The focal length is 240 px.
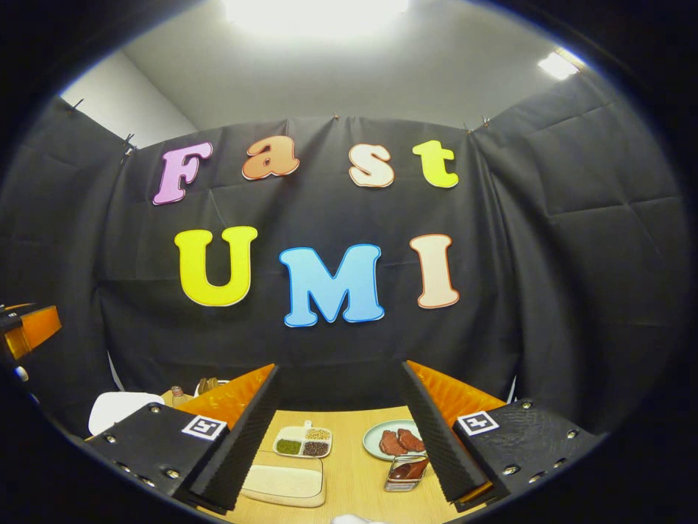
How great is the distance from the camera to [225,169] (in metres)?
0.79

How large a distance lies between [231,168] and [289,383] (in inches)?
37.27

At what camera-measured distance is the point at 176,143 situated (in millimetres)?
784

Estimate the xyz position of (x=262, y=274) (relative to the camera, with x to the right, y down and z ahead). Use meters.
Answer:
(-0.288, 0.048, 0.751)

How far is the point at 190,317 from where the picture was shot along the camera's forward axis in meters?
0.69

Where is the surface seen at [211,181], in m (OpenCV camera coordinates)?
(-0.537, -0.366, 0.774)

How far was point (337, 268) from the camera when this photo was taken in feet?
2.57

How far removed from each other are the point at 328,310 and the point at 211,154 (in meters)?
0.88

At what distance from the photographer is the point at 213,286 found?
714 millimetres

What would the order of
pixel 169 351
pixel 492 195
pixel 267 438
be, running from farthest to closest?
pixel 492 195 > pixel 169 351 > pixel 267 438

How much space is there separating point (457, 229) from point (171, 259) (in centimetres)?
110.9

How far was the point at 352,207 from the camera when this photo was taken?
2.701 feet

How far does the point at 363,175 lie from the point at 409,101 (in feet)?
4.56

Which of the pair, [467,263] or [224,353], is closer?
[224,353]

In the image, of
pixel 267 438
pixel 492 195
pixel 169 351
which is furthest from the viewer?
pixel 492 195

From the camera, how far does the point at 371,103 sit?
1590 mm

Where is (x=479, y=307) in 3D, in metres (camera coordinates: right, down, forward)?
(0.503, 0.194, 0.795)

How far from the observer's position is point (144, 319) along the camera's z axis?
2.161 feet

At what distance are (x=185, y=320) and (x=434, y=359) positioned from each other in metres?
0.92

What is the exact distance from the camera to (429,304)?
0.80 meters

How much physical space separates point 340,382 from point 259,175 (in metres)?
0.91

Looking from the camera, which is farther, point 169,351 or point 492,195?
point 492,195

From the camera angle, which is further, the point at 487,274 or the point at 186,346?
the point at 487,274
